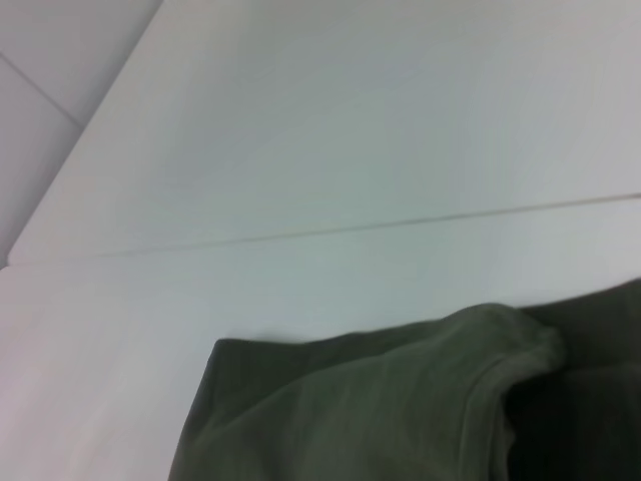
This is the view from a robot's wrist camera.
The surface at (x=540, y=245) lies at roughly 342 millimetres from the camera.
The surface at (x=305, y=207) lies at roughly 476 millimetres from the camera.
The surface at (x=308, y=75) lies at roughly 590 millimetres from the camera.
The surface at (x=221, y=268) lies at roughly 490 millimetres from the camera.
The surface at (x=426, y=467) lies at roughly 292 millimetres from the camera.
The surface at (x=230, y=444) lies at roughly 366 millimetres from the camera.
